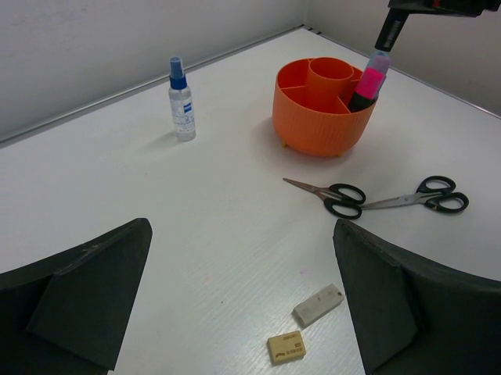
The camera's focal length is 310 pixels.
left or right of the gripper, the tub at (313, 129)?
right
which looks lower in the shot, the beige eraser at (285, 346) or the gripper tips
the beige eraser at (285, 346)
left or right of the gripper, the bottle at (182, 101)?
left
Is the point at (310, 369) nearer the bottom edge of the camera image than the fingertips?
yes
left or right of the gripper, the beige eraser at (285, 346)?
right
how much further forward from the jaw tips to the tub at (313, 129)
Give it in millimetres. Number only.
244
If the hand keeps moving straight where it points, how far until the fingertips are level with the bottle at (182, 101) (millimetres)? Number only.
287
